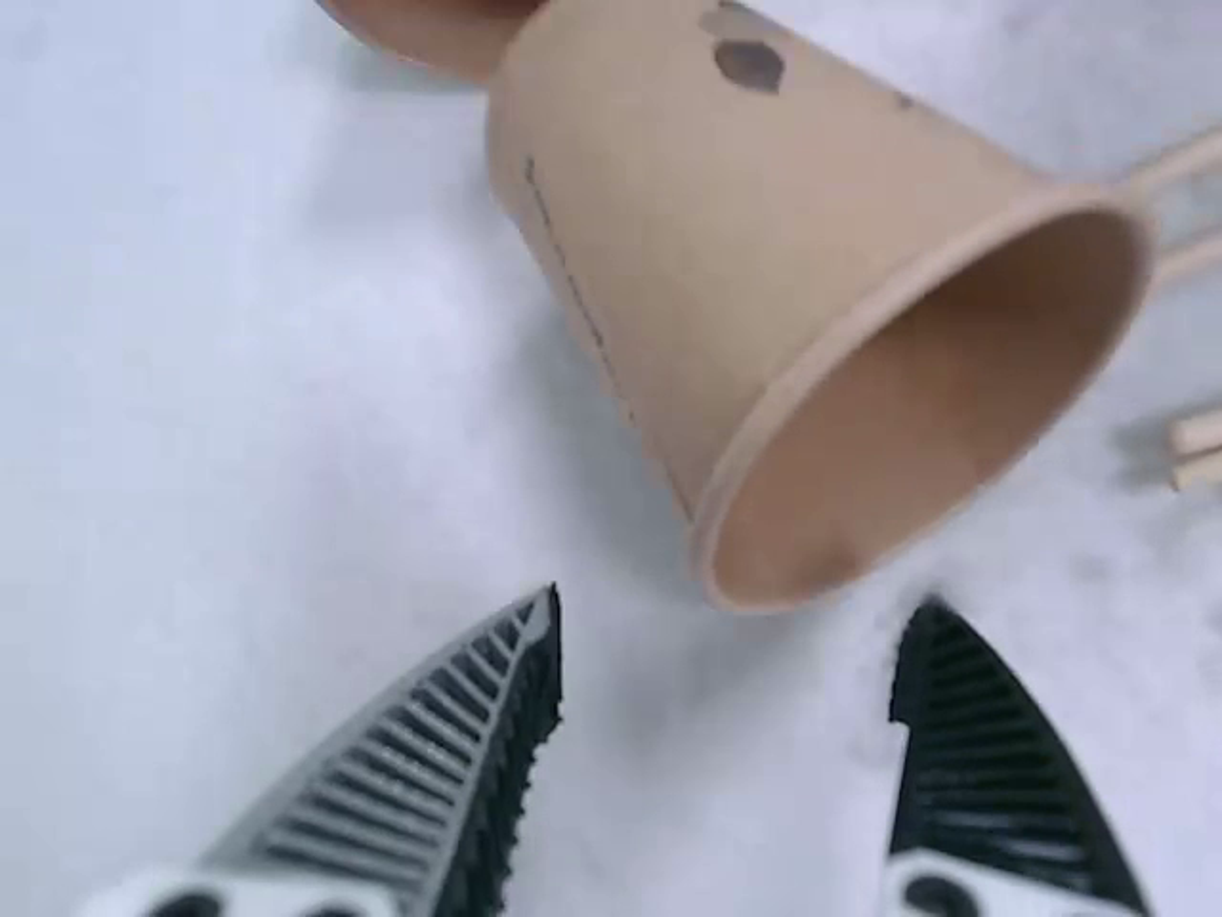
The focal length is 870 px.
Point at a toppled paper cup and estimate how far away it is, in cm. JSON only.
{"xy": [804, 325], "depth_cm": 9.5}
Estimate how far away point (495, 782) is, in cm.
9.8
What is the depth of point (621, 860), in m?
0.167
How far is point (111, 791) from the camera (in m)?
0.202
